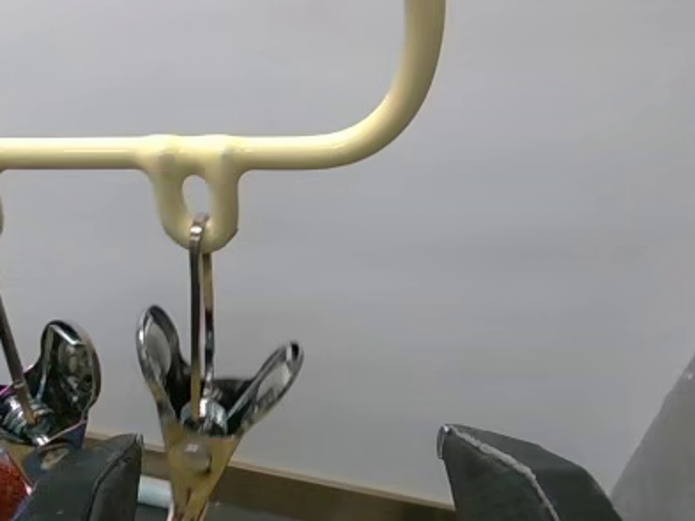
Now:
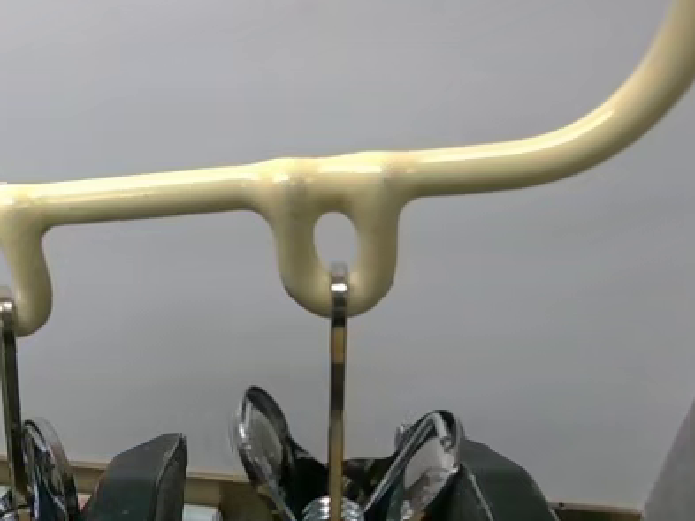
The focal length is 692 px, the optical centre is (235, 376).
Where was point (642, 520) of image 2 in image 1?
out of view
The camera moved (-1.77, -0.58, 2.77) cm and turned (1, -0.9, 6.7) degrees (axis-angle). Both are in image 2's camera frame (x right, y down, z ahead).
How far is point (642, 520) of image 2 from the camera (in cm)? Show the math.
Same point in image 1: out of view, so can't triangulate
Depth ≈ 96.4 cm
